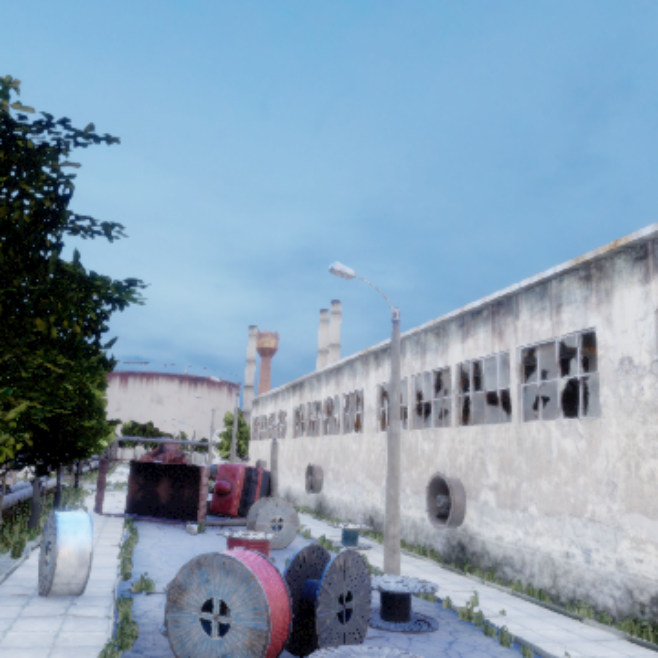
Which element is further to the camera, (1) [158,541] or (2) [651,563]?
(1) [158,541]

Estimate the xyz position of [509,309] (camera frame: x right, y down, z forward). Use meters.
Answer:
(6.36, -0.66, 21.82)

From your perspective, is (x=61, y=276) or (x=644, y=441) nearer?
(x=61, y=276)

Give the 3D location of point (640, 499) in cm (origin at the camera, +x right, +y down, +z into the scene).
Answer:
(779, 436, 1561)

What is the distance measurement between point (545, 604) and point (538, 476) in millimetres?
3766

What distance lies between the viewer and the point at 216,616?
9721 millimetres

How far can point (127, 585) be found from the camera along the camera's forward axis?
52.1 ft

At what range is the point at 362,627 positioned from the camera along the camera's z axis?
11714 millimetres

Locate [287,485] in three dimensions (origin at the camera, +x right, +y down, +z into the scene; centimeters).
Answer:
(-363, 1302, 4824)

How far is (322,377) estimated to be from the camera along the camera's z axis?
139 feet

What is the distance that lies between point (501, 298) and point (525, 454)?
561cm

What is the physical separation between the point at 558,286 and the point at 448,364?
7.04 meters

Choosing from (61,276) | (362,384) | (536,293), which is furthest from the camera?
(362,384)

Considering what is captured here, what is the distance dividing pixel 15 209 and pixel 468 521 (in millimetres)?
20988

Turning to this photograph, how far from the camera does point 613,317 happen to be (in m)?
17.2

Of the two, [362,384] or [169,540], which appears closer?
[169,540]

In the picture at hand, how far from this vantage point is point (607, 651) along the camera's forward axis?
13.5 m

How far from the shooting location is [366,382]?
3413 centimetres

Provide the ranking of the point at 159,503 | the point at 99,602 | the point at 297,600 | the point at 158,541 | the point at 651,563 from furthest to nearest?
the point at 159,503 > the point at 158,541 > the point at 651,563 > the point at 99,602 > the point at 297,600

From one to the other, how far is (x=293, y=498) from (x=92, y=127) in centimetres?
4395

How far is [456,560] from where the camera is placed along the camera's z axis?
23.3m

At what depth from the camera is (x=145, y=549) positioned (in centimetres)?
2198

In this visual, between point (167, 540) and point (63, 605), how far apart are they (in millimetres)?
11771
